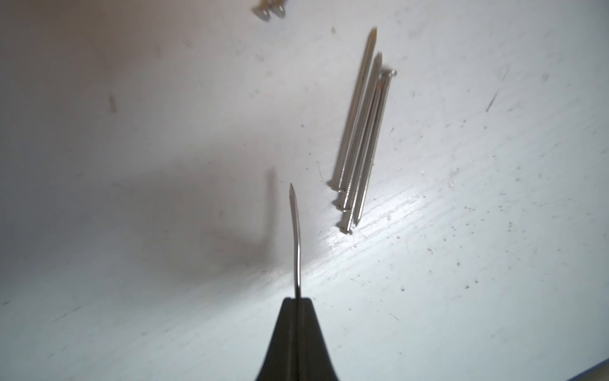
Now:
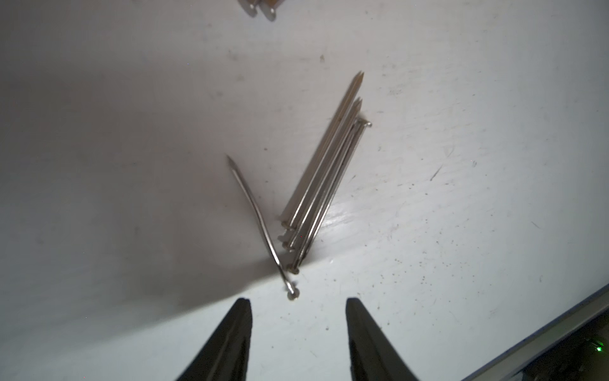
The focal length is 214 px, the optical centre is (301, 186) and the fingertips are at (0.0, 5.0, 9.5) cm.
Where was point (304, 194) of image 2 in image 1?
[346, 157]
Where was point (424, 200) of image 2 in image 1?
[485, 134]
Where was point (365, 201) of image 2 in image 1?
[411, 151]
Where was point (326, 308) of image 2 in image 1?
[396, 267]
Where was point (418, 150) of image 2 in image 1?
[461, 83]
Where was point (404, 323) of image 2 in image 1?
[499, 280]
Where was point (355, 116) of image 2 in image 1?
[378, 71]
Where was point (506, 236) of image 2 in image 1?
out of view
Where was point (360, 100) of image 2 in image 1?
[380, 54]
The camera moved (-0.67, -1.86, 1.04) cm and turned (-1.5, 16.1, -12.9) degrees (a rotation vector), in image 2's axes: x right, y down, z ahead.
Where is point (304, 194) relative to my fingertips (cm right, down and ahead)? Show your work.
In image 1: (346, 157)
Lens distortion: small
Corrected for the turn = (346, 157) rotated by (1.5, -16.1, 12.9) degrees = (292, 156)
Parallax in y = 156 - 194 = -38 px
Pixels from centre = 156 - 186 = -30 px
Depth = (focal length * move down - pixels from centre * move ahead) / parallax = (214 * (-1.86) - (-30) * 1.04) / (-38) = (-398.04 - (-31.2)) / (-38) = -366.84 / (-38) = 9.7 cm
Right of the camera = (x - centre x) * depth / focal length = (304 - 301) * 9.7 / 214 = 0.1 cm
Down from the camera = (y - centre y) * depth / focal length = (194 - 186) * 9.7 / 214 = 0.4 cm
From the fingertips = (right, down, depth) - fingertips = (0.1, 0.4, 9.7) - (0.0, 5.0, 9.5) = (0.1, -4.6, 0.2) cm
Between the fingers? no
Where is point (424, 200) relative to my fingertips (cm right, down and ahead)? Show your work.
In image 1: (485, 134)
Lens distortion: small, but non-square pixels can throw off triangulation
Depth by eye: about 13.1 cm
Right of the camera = (x - centre x) * depth / focal length = (424 - 301) * 13.1 / 214 = 7.5 cm
Down from the camera = (y - centre y) * depth / focal length = (200 - 186) * 13.1 / 214 = 0.9 cm
From the fingertips = (right, down, depth) - fingertips = (7.5, 0.9, 13.1) - (0.0, 5.0, 9.5) = (7.5, -4.1, 3.6) cm
Between the fingers? no
